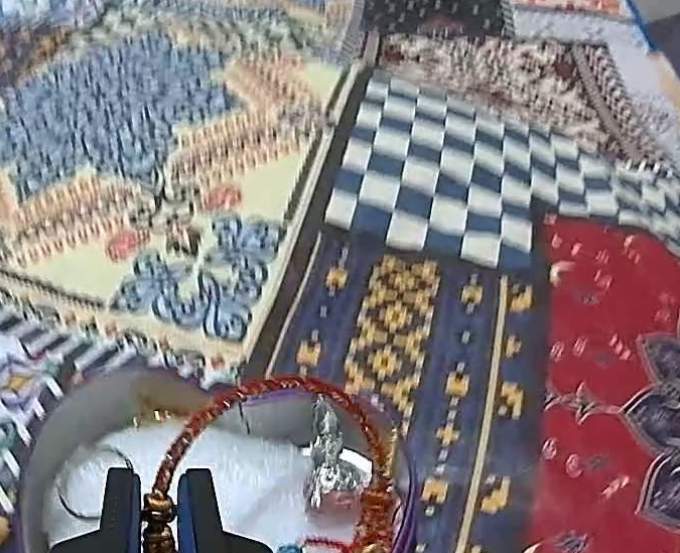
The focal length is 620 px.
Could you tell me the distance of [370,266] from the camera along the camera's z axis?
0.230m

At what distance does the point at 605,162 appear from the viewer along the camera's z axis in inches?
12.55

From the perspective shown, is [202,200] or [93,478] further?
[202,200]

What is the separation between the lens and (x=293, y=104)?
0.898ft

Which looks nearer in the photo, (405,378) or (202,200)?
(405,378)

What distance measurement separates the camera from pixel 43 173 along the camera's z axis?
24.5 cm

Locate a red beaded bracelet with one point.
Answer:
(272, 397)

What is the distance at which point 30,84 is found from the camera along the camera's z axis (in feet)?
0.945

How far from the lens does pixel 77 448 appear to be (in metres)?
0.152

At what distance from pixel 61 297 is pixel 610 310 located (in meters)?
0.201

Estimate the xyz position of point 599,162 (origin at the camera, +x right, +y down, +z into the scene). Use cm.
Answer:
(13.9, -6.0, 30.3)

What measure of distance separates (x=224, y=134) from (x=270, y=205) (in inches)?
1.75

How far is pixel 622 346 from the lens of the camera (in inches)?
7.95

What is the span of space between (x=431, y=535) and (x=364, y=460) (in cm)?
3.3

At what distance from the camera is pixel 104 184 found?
0.789ft

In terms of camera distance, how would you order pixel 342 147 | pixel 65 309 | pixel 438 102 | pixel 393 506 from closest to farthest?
pixel 393 506 → pixel 65 309 → pixel 342 147 → pixel 438 102

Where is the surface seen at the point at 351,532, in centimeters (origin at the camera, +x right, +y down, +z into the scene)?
(0.5, 6.1, 14.2)

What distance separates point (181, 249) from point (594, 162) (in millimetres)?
214

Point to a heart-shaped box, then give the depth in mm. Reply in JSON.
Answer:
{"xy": [403, 536], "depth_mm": 140}
